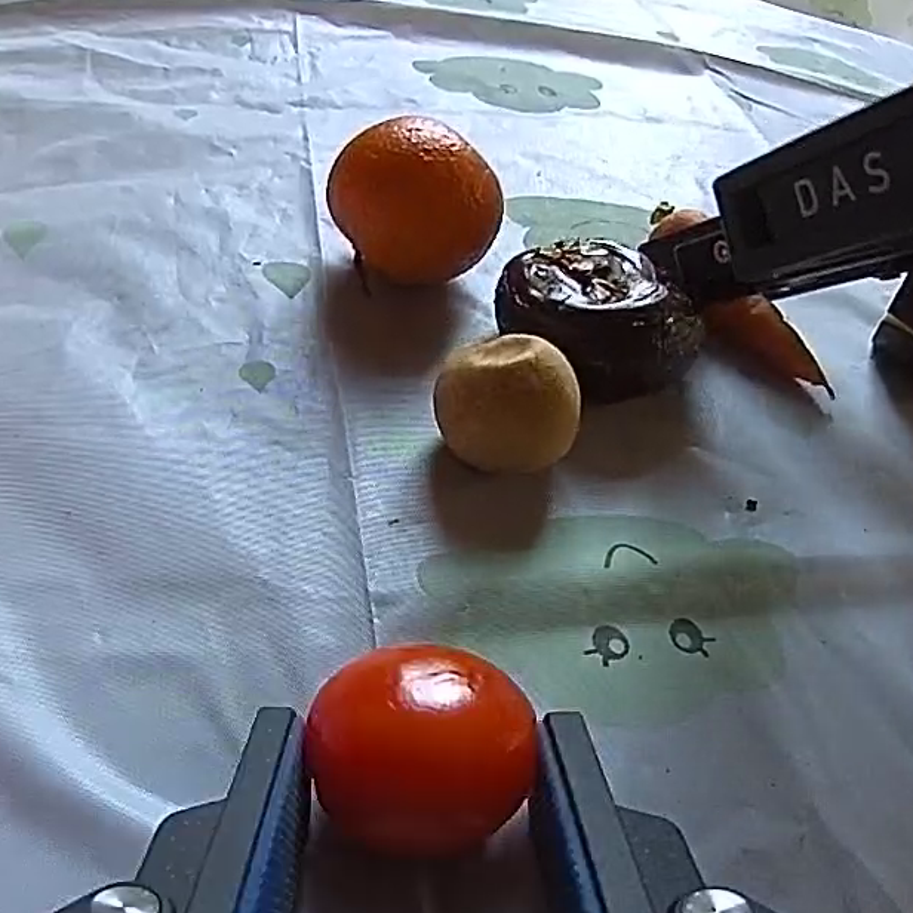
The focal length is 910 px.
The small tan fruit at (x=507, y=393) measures 26 millimetres across.
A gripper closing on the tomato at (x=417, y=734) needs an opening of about 29 millimetres.
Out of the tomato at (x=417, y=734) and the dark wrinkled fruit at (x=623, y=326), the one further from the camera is the dark wrinkled fruit.
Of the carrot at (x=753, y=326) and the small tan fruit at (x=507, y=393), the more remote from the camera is the carrot.
